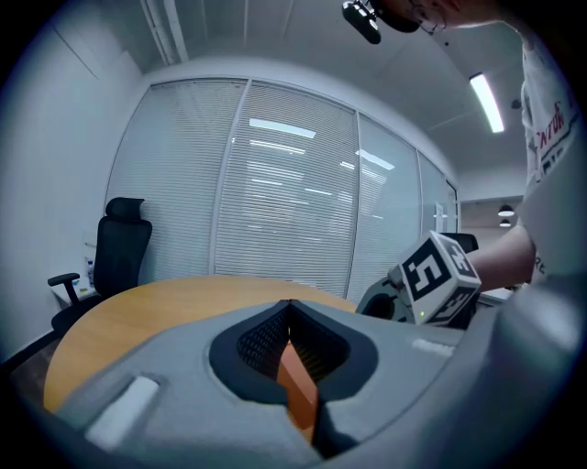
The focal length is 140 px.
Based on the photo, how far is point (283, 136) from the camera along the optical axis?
0.98 metres

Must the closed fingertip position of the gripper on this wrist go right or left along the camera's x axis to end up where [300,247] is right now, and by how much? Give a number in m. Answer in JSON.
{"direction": "right", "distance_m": 0.051}

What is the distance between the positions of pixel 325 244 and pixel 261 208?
1.833 feet

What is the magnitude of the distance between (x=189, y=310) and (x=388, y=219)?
65.61 inches

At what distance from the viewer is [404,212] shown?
4.417 feet

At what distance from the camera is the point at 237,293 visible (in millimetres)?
574

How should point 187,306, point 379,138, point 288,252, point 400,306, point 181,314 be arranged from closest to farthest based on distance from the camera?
point 400,306 → point 181,314 → point 187,306 → point 288,252 → point 379,138

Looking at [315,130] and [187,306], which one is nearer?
[187,306]

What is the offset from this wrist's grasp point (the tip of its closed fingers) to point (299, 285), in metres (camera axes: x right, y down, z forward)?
(0.033, 0.259, 0.679)

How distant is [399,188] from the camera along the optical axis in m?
1.33

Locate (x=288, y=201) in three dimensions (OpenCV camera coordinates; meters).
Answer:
(-0.029, -0.226, 1.001)

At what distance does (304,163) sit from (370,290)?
1043 mm

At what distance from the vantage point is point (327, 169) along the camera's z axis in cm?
108.0

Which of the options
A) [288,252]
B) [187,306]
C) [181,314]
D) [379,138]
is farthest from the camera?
[379,138]

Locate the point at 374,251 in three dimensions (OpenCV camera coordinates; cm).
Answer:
(79.4, 18.3, 122.0)

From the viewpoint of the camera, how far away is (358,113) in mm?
1159

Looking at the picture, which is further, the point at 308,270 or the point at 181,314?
the point at 308,270

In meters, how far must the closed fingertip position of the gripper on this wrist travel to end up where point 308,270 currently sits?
0.98

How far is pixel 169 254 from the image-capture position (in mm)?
801

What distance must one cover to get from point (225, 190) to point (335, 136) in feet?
3.52

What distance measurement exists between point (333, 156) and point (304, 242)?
0.79 metres

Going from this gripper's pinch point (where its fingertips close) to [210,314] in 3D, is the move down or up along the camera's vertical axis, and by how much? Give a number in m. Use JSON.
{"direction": "down", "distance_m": 0.219}

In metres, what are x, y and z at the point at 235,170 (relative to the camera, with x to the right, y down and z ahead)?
(-0.406, -0.440, 0.897)

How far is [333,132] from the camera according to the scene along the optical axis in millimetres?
1093

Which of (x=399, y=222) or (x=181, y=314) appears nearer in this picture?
(x=181, y=314)

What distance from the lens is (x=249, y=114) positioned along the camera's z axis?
2.958 ft

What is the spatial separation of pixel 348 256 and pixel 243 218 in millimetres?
901
